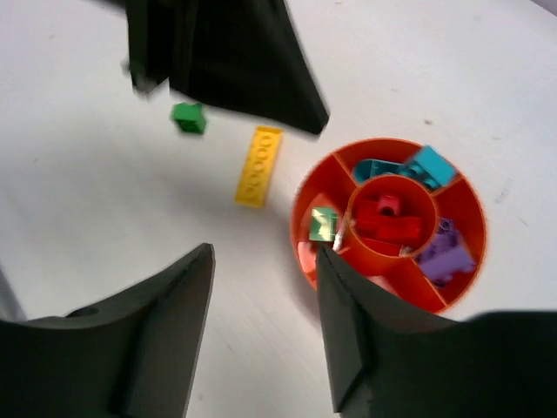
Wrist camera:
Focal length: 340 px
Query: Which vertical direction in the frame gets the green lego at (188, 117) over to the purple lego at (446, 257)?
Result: down
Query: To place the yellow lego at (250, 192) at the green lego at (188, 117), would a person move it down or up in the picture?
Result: up
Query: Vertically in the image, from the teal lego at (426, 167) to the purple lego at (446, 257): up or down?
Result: down
